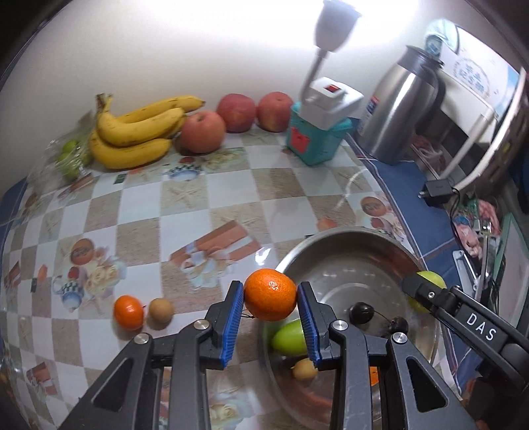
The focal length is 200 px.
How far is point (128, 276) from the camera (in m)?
0.194
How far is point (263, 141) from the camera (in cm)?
33.9
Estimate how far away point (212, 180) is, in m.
0.275
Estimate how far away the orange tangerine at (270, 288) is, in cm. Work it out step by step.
Actual size ≈ 3.2 cm
Opposite edges: (270, 268), (270, 322)
Apparent size = 322 − 268 = 54 px
Depth = focal length × actual size ÷ apparent size = 200 × 3.2 ÷ 54 = 11.9 cm
